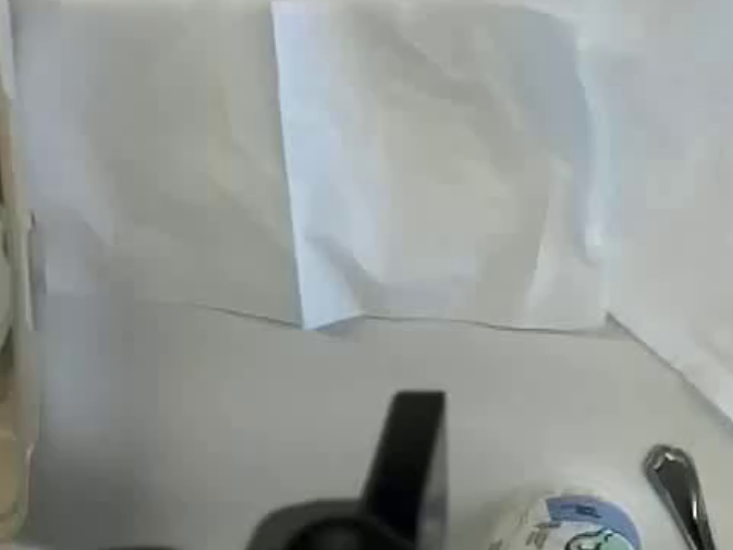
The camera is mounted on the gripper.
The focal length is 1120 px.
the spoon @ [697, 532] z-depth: 0.438 m
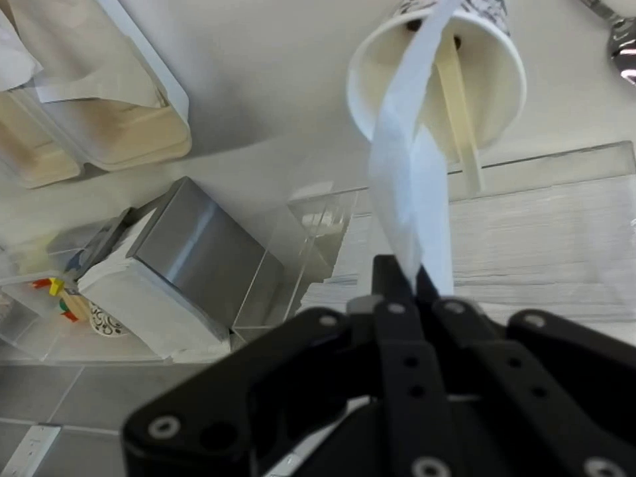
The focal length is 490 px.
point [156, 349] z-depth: 0.569 m
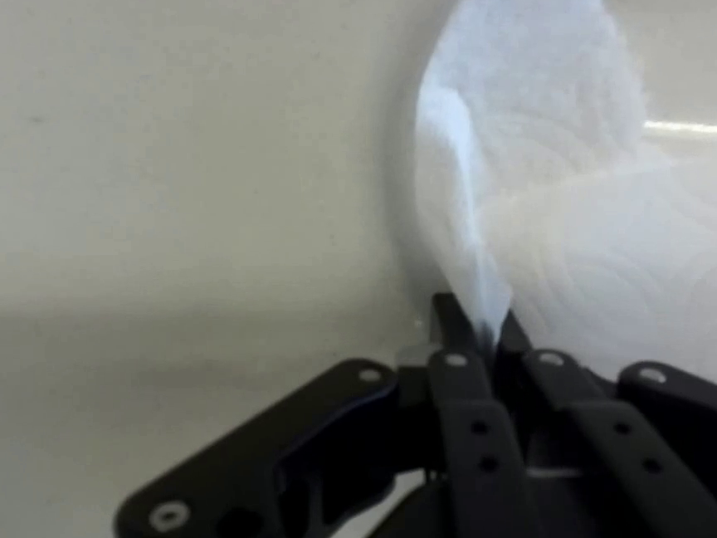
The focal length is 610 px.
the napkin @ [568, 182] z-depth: 0.160 m
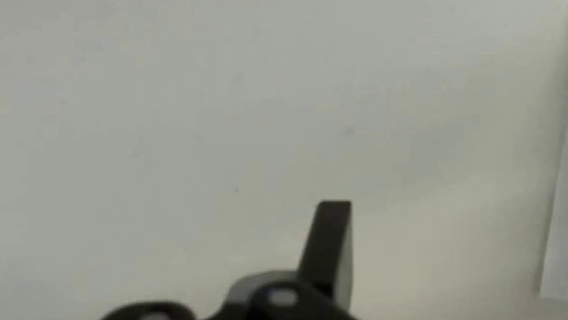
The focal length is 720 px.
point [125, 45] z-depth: 0.222 m
